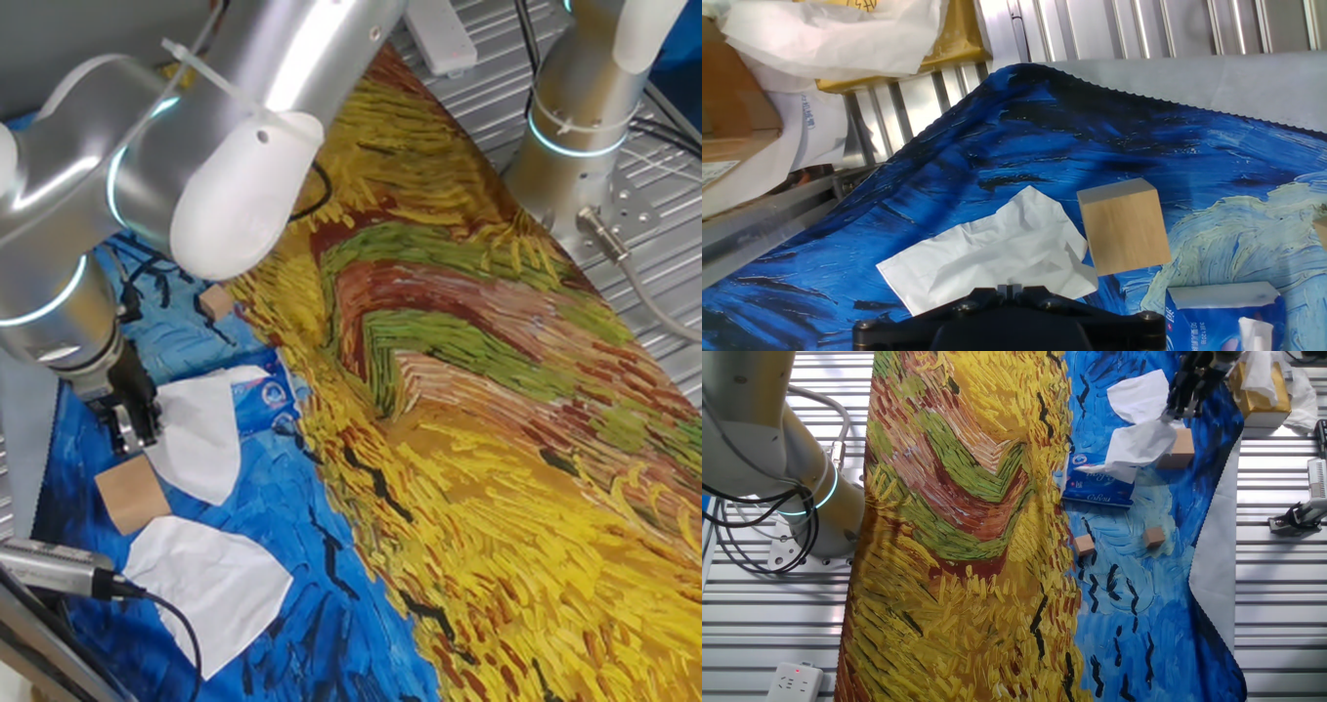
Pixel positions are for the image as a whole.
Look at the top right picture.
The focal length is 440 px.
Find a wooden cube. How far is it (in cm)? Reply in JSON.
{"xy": [1122, 229], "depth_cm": 34.4}
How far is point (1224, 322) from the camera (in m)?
0.364
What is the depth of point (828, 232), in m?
0.353
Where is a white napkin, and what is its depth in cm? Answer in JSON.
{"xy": [994, 250], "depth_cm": 39.6}
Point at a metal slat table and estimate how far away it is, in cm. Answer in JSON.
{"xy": [1142, 28], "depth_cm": 37.9}
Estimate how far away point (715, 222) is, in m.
0.242
